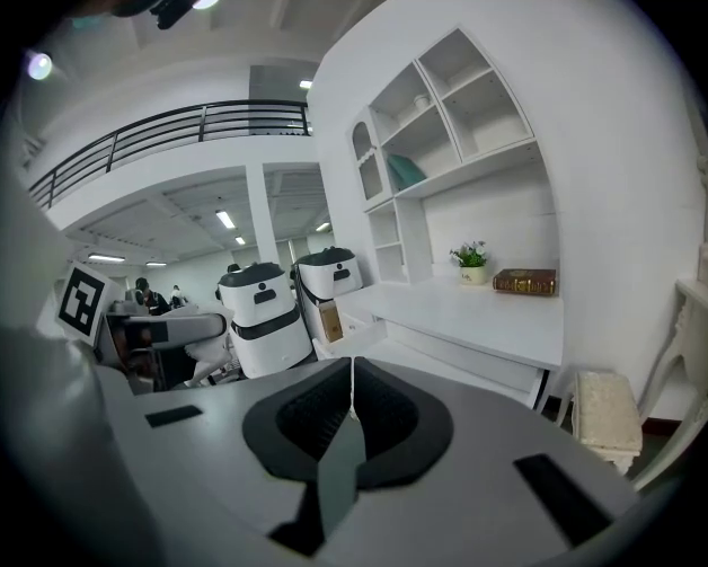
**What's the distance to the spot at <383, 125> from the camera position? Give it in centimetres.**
In camera coordinates, the spot at <383, 125> has a depth of 80 centimetres.

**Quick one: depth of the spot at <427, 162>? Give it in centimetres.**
The estimated depth of the spot at <427, 162> from the camera is 82 centimetres.

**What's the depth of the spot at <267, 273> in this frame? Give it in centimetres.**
From the lens, the spot at <267, 273> is about 119 centimetres away.

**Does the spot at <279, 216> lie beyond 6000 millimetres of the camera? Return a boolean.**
false

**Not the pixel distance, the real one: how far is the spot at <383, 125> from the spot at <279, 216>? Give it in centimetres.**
The vector from the spot at <383, 125> to the spot at <279, 216> has a length of 372 centimetres.

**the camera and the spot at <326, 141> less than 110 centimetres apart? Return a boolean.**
false

